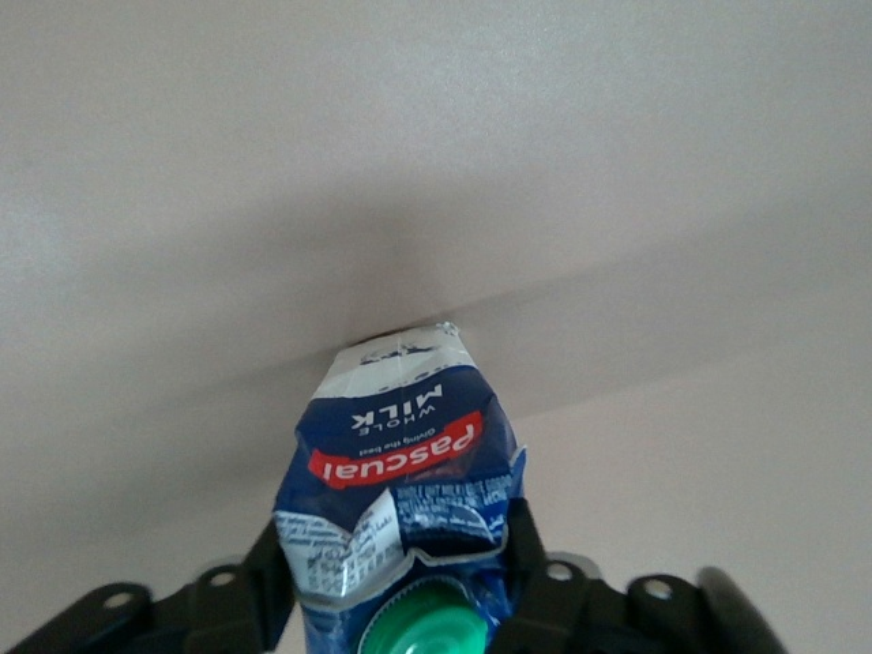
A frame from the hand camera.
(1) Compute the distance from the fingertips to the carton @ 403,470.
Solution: 21 mm
